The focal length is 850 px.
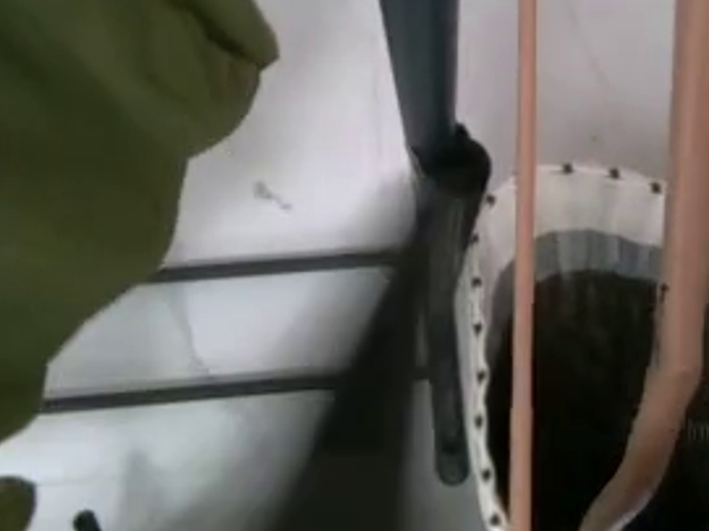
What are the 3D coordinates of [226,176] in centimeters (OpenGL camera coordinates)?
(-15.9, 11.5, -111.8)

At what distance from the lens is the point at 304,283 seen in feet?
3.577

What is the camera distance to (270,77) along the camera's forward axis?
1132 mm

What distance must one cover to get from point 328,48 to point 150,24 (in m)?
0.624

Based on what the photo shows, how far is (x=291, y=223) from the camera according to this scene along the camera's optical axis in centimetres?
109.9

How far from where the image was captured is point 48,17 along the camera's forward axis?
0.450 metres

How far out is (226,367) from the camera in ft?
3.574

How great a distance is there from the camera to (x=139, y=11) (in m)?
0.512

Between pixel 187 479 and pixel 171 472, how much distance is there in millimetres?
21

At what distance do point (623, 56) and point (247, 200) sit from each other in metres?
0.534

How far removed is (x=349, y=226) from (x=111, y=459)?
394 millimetres

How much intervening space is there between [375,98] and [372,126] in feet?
0.129

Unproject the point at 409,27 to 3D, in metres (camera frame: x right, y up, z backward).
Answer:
(0.014, 0.064, -0.224)

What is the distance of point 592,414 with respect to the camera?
3.286 feet

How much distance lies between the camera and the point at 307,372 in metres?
1.078

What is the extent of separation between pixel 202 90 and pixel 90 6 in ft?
0.473

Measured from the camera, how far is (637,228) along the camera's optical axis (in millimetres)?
707

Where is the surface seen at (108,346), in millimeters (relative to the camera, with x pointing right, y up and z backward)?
(-293, -96, -1106)
